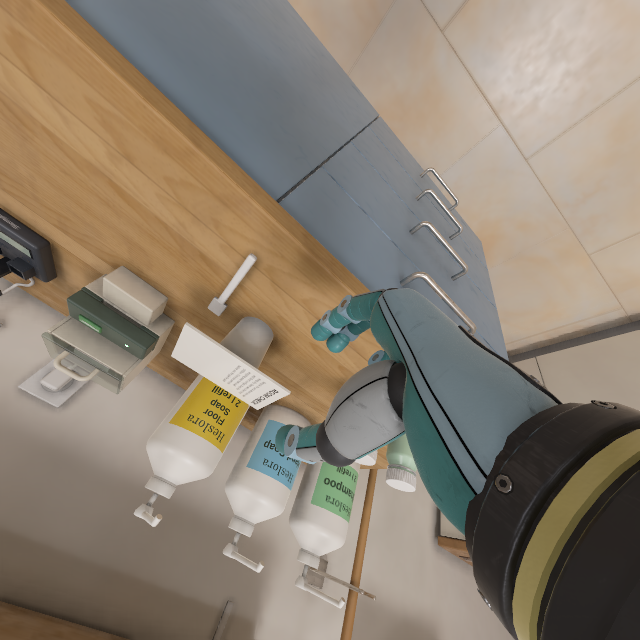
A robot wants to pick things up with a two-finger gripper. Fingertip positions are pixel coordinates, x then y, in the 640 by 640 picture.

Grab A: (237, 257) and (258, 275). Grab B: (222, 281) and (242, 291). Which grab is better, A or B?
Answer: B

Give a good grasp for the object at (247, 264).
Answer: [[221, 279], [240, 295]]

